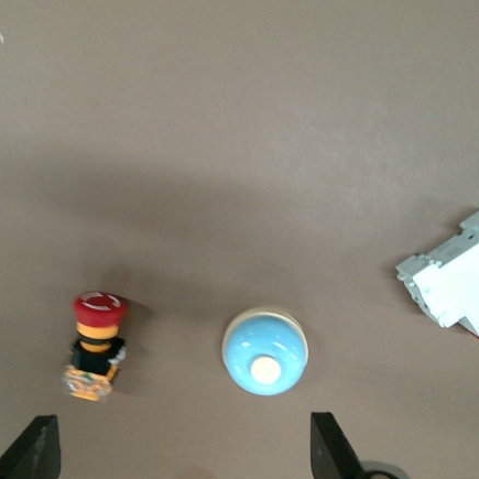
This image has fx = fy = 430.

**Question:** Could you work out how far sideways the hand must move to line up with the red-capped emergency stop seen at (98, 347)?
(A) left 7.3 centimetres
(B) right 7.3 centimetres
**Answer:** A

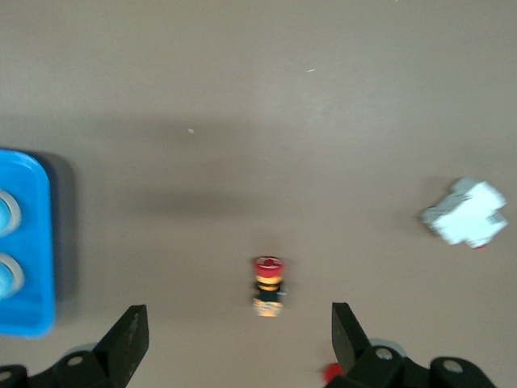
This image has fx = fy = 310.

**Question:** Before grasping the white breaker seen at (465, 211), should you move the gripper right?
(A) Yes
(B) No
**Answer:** A

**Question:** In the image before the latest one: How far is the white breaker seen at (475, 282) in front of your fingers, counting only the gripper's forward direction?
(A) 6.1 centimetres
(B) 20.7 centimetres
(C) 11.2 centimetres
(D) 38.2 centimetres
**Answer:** C

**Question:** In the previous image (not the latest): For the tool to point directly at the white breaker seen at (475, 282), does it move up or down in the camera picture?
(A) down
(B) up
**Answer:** B

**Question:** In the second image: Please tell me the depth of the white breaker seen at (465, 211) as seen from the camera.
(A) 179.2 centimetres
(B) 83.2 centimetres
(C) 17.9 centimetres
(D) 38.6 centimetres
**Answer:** D

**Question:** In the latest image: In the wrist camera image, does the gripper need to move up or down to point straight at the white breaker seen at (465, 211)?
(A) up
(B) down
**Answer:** A

